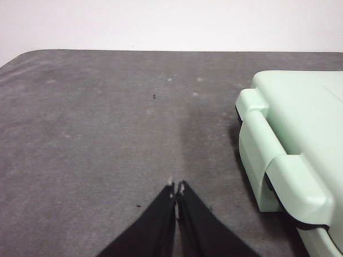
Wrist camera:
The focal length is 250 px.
Question: How much distance separates the camera from the spot at pixel x=308, y=201?
Answer: 6.5 inches

Question: Order the flat mint-green lidded griddle at x=307, y=156 and the spot at pixel x=117, y=108 by distance to the camera: which is closest?
Answer: the flat mint-green lidded griddle at x=307, y=156

Question: Tell me which of the spot at pixel x=171, y=247 and the spot at pixel x=245, y=247 is more distant from the lens.
Answer: the spot at pixel x=171, y=247

